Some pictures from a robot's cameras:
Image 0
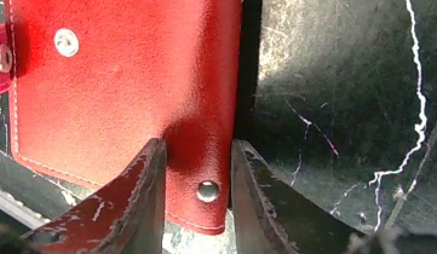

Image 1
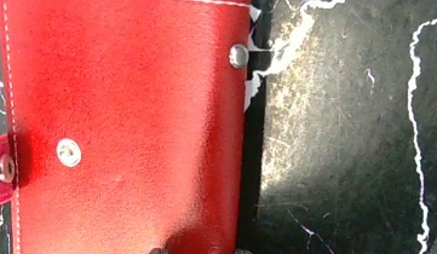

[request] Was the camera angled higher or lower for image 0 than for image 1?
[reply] lower
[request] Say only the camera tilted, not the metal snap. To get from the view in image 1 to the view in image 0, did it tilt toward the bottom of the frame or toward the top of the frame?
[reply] toward the bottom of the frame
